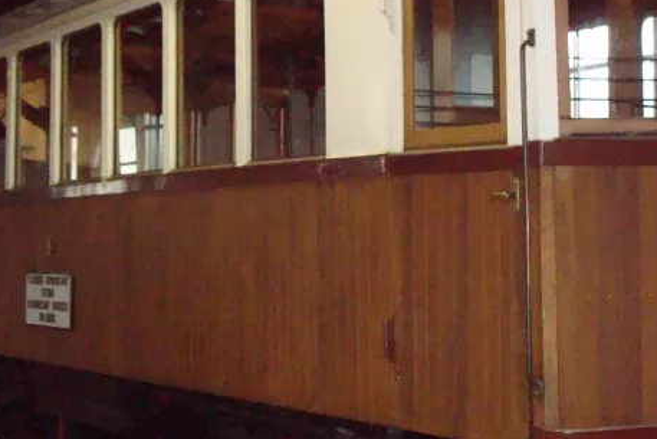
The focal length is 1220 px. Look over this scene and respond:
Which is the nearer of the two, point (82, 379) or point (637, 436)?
point (637, 436)

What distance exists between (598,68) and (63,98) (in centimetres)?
358

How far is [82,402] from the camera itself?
6.89 meters

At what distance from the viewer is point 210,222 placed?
5540mm

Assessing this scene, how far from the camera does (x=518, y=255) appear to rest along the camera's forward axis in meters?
3.99

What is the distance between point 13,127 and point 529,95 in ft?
14.1

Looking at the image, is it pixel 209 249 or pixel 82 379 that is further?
pixel 82 379

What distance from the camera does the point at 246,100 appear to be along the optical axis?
5293 millimetres

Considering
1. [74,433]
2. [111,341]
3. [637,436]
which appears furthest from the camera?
[74,433]

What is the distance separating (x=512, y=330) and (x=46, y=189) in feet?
12.3

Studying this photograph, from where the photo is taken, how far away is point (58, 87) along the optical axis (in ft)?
22.7

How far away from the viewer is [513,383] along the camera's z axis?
401 centimetres

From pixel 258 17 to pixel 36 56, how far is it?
8.02 ft

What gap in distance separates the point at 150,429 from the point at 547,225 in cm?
357

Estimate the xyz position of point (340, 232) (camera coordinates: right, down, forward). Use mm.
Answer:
(46, 50, 4763)

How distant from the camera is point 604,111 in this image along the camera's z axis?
4.09m

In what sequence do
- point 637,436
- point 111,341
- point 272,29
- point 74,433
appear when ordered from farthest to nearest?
point 74,433 > point 111,341 > point 272,29 > point 637,436

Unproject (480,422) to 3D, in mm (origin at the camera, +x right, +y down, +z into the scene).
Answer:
(518, 689, 4138)

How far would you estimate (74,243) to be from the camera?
22.0 ft

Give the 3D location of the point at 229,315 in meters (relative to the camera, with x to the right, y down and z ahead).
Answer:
(-0.44, 0.43, 5.45)

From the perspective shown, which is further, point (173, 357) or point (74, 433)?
point (74, 433)

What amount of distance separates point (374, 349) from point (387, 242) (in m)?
0.41

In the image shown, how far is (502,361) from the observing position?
4.05 meters
